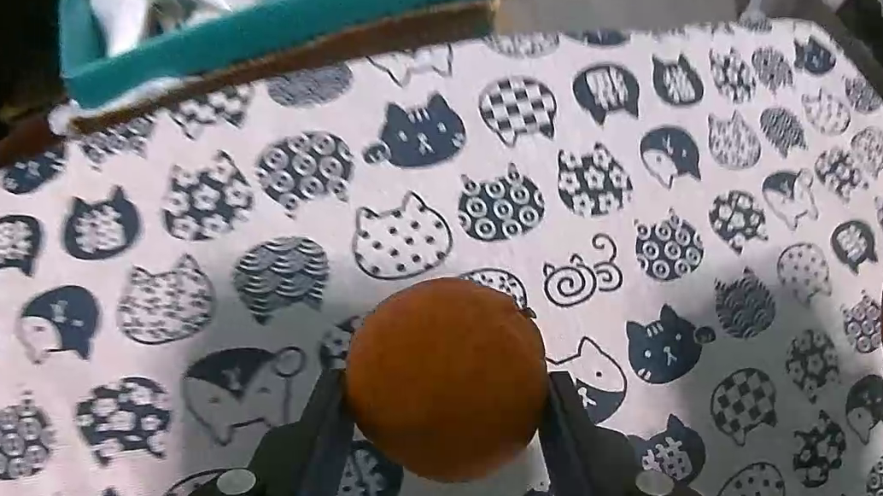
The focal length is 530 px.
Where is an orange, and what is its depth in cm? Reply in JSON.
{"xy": [447, 378], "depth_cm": 9.8}
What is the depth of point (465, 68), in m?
0.245
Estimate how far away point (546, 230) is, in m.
0.235
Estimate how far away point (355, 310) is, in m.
0.209
